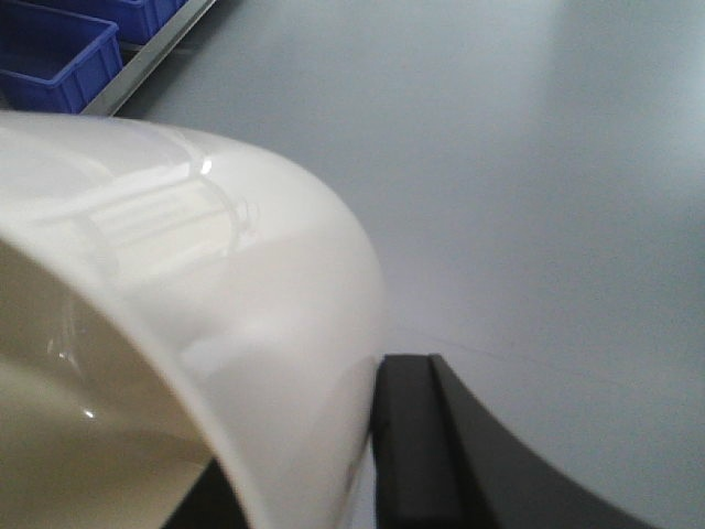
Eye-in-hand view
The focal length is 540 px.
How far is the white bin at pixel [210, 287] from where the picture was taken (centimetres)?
8.7 cm
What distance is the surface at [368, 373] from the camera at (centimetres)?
11.9 cm
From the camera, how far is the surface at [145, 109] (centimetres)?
226.7 cm
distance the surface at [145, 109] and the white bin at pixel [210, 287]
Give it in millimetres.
2396 mm
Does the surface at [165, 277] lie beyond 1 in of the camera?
Yep
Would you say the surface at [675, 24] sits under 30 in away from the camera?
Nope
